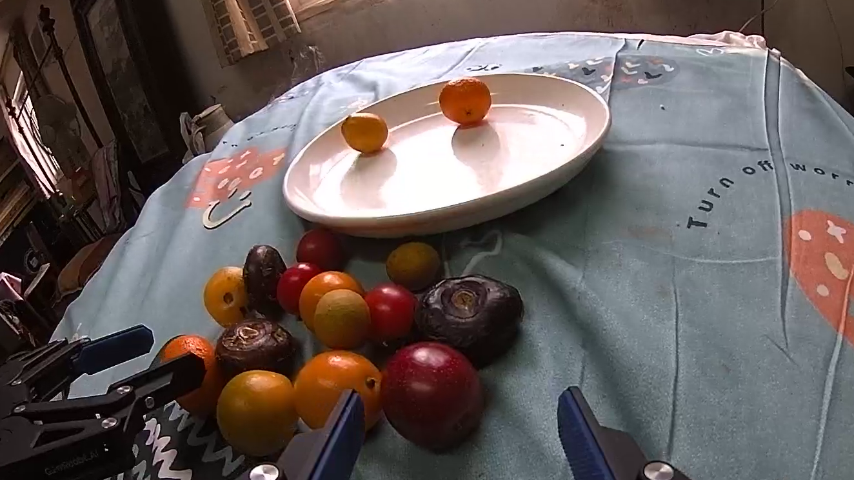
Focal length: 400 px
A gripper closing on the dark red plum needs an opening of about 39 millimeters.
The yellow citrus has a depth from the camera of 322 millimeters.
From the viewpoint of this photo, the small mandarin is 313 millimeters away.
Relative to the camera, the white oval plate sits at a depth of 267 millimeters.
